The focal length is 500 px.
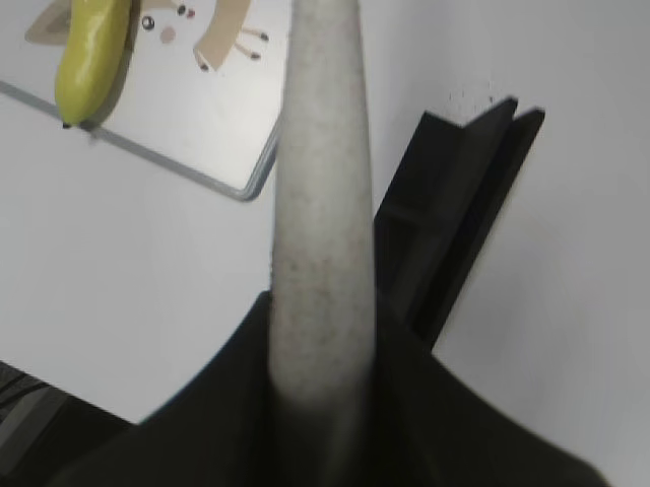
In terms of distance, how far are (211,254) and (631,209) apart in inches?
12.09

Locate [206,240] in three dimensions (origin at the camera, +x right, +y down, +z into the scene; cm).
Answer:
(-9.2, 1.2, 38.0)

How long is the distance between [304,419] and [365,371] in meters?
0.013

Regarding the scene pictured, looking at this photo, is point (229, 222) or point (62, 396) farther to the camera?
point (62, 396)

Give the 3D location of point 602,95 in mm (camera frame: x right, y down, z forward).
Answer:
(194, -91, 355)

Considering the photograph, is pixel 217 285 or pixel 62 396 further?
pixel 62 396

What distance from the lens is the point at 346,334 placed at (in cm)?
8.8

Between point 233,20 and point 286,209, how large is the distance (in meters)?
0.315

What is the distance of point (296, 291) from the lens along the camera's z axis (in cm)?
8.8

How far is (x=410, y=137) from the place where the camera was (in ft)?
1.199

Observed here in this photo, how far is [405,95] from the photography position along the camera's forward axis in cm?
36.4

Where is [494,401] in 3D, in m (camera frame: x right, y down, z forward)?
(0.124, 0.131, 0.373)

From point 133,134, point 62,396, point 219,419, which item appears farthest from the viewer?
point 62,396

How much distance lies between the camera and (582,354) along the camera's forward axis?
0.366 m

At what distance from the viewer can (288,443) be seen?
89 millimetres

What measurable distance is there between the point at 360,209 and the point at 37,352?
39.7cm

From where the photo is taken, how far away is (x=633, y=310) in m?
0.362

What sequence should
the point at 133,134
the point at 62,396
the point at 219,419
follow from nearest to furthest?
1. the point at 219,419
2. the point at 133,134
3. the point at 62,396

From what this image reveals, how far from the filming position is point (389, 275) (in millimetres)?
358

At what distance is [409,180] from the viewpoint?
36.4cm

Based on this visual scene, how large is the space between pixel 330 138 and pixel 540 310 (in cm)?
32.7

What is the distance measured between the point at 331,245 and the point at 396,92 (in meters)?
0.298

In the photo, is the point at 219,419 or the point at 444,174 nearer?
the point at 219,419
